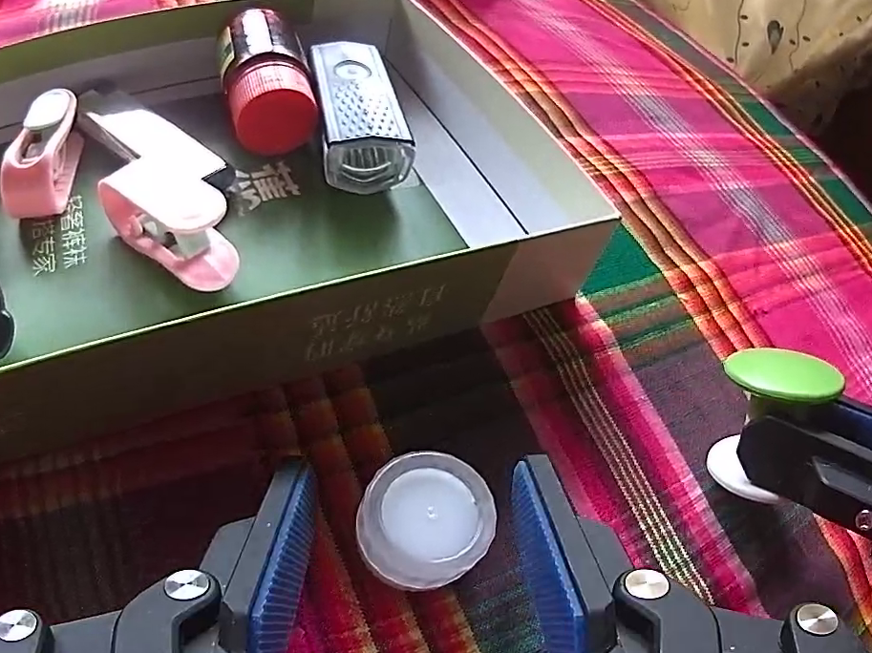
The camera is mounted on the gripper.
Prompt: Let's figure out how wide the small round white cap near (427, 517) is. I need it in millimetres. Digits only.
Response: 28

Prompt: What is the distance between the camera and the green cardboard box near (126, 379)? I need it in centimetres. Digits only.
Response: 10.8

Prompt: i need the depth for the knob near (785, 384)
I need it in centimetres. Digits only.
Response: 11.6

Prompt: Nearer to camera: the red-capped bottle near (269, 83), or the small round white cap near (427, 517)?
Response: small round white cap

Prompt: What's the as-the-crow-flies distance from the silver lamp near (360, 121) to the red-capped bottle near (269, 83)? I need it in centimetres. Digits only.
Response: 3.1

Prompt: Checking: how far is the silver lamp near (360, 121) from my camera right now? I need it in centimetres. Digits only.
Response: 17.1

